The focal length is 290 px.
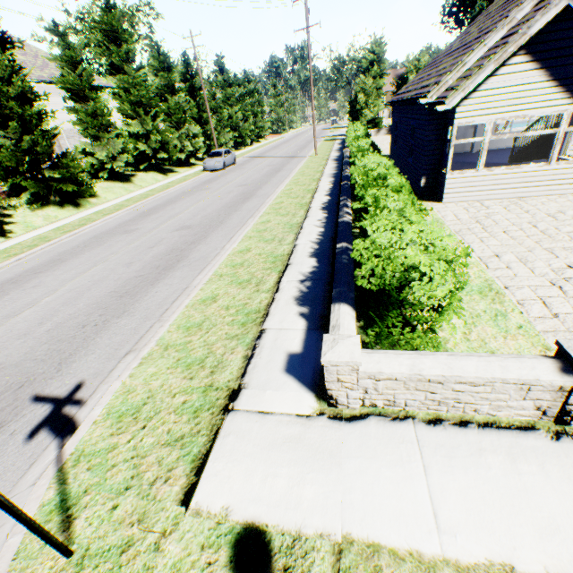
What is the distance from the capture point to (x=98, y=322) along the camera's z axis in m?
6.40

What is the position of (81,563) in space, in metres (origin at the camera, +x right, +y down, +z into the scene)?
(-1.89, 2.55, 2.64)

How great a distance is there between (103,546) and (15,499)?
4.85 feet

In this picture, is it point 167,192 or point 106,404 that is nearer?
point 106,404

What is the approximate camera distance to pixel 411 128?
42.4 feet

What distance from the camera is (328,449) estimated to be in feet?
10.6

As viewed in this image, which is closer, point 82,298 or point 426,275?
point 426,275

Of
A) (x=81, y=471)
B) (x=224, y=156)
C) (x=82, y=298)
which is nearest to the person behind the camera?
(x=81, y=471)

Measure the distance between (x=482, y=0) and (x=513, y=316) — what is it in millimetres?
77209

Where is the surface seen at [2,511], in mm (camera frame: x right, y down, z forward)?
(-3166, 2508, 3191)

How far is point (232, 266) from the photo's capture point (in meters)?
7.84

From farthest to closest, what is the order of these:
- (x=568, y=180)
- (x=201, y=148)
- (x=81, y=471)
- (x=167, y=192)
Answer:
(x=201, y=148) → (x=167, y=192) → (x=568, y=180) → (x=81, y=471)

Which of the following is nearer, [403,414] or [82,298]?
[403,414]

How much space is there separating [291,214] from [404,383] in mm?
9051

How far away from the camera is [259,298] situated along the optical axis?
623 centimetres

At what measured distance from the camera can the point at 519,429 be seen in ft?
10.4

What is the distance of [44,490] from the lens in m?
3.26

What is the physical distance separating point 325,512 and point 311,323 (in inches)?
115

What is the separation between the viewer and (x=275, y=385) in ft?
13.6

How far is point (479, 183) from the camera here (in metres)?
9.94

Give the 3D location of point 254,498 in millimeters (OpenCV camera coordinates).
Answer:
(-324, 2158, 2920)

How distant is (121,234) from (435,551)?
13.8 metres

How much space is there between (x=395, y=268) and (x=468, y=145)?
20.5m
